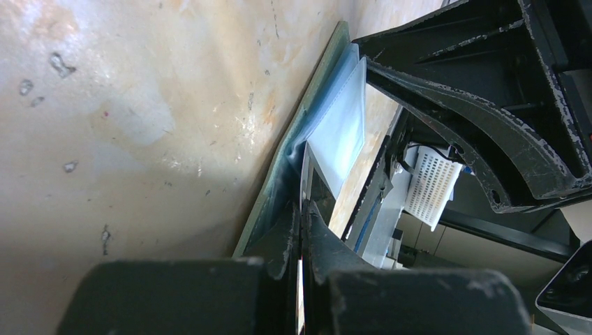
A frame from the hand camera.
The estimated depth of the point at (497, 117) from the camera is 5.1 inches.
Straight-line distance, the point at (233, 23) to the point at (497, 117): 4.5 inches.
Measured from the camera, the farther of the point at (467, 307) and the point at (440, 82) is the point at (440, 82).
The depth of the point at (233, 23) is 3.5 inches.
